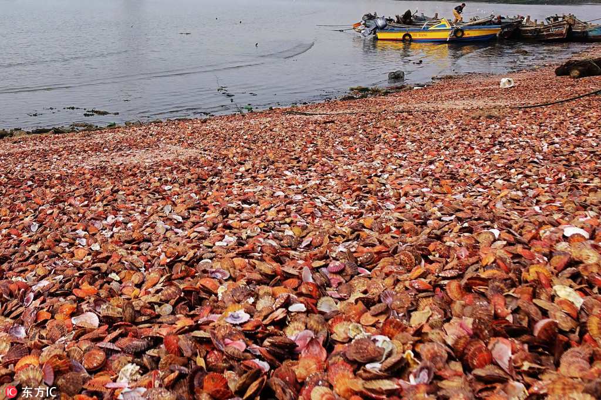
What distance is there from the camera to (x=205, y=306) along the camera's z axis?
3.31 metres

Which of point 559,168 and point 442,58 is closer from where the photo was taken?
point 559,168

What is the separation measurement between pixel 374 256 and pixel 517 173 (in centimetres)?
432

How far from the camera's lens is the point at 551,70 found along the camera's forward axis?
93.8 feet

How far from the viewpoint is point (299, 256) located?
419 cm

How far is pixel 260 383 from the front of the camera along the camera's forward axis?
233 centimetres

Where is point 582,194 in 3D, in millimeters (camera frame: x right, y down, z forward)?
(3675, -73, 5211)

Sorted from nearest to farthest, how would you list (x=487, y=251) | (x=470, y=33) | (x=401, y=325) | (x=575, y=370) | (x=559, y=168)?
(x=575, y=370) < (x=401, y=325) < (x=487, y=251) < (x=559, y=168) < (x=470, y=33)

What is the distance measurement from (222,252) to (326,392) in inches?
93.3

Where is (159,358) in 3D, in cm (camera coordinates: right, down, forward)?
(-91, 103, 260)

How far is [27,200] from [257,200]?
15.2ft

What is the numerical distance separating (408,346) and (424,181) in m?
4.94

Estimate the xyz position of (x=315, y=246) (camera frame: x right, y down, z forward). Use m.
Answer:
(0.17, 0.51, 4.47)

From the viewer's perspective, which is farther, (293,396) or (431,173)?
(431,173)

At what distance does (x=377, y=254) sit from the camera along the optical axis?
13.1ft

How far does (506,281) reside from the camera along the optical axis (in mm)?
3020

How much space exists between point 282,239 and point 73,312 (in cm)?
223

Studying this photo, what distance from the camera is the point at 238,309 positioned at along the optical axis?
10.2 feet

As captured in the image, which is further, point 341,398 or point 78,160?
point 78,160

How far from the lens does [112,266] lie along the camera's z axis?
4273mm

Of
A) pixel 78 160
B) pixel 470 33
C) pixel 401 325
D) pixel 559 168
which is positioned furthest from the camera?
pixel 470 33

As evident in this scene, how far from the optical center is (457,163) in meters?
8.02

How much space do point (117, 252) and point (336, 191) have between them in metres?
3.56
